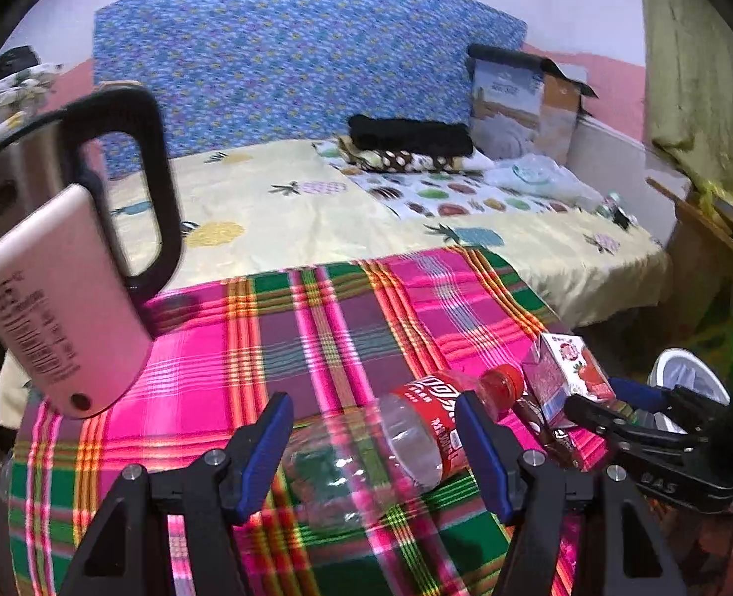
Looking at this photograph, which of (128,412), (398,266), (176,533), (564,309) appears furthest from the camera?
(564,309)

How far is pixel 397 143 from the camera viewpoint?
0.880 meters

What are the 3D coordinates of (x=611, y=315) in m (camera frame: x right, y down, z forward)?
(0.725, 0.038, 0.695)

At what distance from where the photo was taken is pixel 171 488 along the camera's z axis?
0.191 feet

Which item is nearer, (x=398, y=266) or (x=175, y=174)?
(x=398, y=266)

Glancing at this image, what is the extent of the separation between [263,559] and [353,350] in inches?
6.52

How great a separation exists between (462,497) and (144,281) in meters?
0.276

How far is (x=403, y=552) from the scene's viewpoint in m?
0.125

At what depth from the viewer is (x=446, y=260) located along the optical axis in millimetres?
339

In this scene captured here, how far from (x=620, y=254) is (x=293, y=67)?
4.115ft

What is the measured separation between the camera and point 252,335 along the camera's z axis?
0.787ft

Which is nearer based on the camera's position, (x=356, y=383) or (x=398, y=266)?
(x=356, y=383)

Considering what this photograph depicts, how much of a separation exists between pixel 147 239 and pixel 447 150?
2.964 ft

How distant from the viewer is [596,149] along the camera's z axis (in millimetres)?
939

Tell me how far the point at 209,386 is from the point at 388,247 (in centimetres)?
38.7

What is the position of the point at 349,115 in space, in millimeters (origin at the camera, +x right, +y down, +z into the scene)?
(-70, -740, 1082)

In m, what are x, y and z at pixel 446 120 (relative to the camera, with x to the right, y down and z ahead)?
(0.361, -0.824, 1.207)

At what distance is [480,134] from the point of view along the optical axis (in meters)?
1.180

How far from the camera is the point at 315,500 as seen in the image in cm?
11.3

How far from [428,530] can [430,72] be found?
145.2 cm

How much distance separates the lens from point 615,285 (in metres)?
0.601

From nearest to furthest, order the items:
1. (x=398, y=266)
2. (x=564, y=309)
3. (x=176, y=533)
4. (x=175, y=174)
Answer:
(x=176, y=533) → (x=398, y=266) → (x=564, y=309) → (x=175, y=174)

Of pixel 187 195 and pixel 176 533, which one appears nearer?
pixel 176 533
